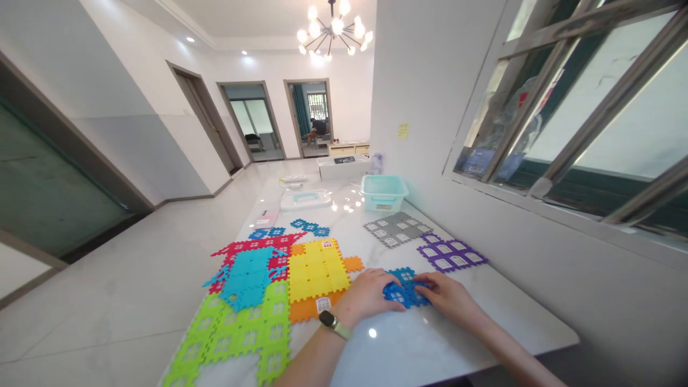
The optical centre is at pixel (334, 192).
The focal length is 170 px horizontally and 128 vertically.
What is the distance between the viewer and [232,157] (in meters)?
3.664

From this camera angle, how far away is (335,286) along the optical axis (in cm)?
39.1

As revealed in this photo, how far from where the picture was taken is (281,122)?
145.77 inches

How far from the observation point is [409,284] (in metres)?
0.389

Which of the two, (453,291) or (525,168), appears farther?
(525,168)

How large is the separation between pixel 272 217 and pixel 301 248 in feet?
0.835

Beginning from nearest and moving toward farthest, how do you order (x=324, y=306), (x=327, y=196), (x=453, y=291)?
(x=453, y=291) → (x=324, y=306) → (x=327, y=196)

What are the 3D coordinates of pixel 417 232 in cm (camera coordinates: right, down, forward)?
(27.8, 17.6, 55.8)

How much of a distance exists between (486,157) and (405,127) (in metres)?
0.352

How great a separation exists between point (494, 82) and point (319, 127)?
5.900 meters

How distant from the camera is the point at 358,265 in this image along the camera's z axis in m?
0.449

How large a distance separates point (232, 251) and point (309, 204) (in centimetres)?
37.0

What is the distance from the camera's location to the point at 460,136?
451mm

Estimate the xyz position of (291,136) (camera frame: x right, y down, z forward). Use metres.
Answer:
(-1.025, -1.760, 3.948)

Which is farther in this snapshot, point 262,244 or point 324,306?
point 262,244

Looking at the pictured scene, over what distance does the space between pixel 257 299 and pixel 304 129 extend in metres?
7.466

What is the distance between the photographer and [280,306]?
1.199ft

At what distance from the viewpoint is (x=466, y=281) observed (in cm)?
39.6

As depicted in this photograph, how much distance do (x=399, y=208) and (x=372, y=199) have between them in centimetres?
13.1

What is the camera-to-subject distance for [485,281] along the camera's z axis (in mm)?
389

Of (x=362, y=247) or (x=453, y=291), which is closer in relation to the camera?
(x=453, y=291)

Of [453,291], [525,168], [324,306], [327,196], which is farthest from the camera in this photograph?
[327,196]

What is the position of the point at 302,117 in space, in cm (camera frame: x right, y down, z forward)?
(-125.1, -385.2, 647.0)
